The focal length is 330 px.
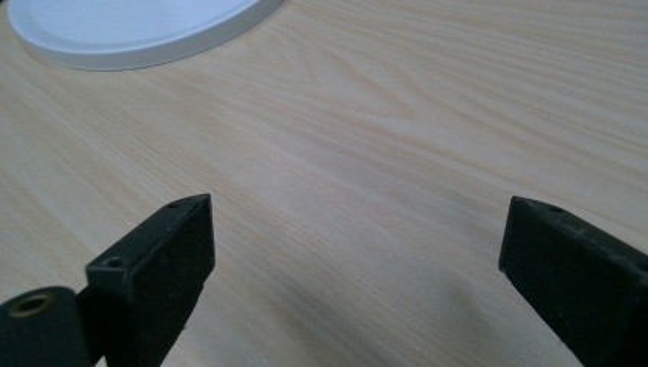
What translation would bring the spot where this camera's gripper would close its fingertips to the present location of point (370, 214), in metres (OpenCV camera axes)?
(0.010, 0.006, 0.021)

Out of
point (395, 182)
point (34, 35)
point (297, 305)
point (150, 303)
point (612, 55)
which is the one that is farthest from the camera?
point (34, 35)

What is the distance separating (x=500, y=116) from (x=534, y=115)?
15 mm

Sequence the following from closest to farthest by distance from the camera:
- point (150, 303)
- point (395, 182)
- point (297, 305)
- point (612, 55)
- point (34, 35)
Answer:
1. point (150, 303)
2. point (297, 305)
3. point (395, 182)
4. point (612, 55)
5. point (34, 35)

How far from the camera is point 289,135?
0.523 ft

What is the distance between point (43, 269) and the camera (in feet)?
0.44

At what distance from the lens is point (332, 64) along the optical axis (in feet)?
0.60

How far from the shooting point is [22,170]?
0.16 metres

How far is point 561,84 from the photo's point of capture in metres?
0.16

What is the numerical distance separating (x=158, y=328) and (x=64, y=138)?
157 mm

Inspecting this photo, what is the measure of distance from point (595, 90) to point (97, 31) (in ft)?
0.91

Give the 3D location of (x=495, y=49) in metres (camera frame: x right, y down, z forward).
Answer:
(0.093, -0.072, 0.178)

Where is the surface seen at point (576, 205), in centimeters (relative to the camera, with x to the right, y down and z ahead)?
(9.8, 0.9, 12.8)

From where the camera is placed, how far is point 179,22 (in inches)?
7.90

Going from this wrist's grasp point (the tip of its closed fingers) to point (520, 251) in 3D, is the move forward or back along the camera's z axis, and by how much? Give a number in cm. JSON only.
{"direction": "back", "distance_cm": 3.1}

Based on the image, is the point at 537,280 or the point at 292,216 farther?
the point at 292,216

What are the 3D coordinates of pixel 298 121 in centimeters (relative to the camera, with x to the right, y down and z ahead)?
(-1.2, -3.0, 16.3)

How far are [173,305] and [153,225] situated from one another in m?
0.02

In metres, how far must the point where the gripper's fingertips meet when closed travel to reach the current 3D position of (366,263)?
0.03

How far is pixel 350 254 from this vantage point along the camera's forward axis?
0.12m

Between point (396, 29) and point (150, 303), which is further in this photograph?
point (396, 29)

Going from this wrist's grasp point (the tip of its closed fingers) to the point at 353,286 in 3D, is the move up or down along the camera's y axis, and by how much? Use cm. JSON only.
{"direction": "down", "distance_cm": 3.1}

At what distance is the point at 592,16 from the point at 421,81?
10.9 centimetres

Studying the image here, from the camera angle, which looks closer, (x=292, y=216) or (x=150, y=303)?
(x=150, y=303)

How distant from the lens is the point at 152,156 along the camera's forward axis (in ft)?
0.52

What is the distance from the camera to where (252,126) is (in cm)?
16.5

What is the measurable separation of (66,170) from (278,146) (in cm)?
10.5
